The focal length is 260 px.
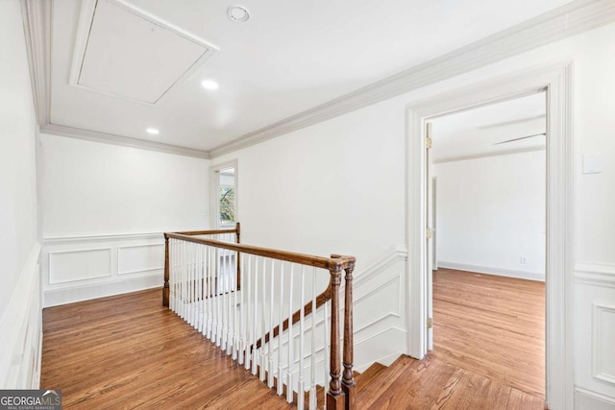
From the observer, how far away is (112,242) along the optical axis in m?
4.04

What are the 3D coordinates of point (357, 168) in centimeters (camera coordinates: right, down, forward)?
(52, -38, 269)

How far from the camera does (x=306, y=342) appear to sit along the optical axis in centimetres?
309

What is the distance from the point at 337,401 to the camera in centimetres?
145

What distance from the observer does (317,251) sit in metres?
3.13

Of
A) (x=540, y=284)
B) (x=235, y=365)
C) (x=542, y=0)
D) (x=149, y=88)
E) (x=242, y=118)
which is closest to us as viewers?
(x=542, y=0)

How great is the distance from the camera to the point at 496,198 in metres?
5.18

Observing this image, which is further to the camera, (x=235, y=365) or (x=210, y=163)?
(x=210, y=163)

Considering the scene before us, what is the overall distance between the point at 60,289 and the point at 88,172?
1.69 m

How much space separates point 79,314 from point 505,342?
4.85 m

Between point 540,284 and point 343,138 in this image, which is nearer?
point 343,138

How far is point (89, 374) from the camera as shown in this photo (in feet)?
6.70

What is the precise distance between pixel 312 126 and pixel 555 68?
2.17 metres

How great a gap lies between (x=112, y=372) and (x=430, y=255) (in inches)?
111

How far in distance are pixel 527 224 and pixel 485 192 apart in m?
0.89

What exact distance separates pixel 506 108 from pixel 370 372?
3.06 m

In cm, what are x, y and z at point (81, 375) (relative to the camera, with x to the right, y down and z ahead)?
(-176, 133, 203)

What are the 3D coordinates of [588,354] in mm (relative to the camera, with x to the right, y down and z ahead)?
(1609, 858, 1491)

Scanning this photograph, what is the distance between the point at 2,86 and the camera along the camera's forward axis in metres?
0.95

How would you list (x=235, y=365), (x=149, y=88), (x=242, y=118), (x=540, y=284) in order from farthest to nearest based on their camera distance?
(x=540, y=284) → (x=242, y=118) → (x=149, y=88) → (x=235, y=365)

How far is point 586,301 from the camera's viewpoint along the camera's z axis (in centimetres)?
151

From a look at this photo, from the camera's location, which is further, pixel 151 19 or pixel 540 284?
pixel 540 284

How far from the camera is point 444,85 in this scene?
2090mm
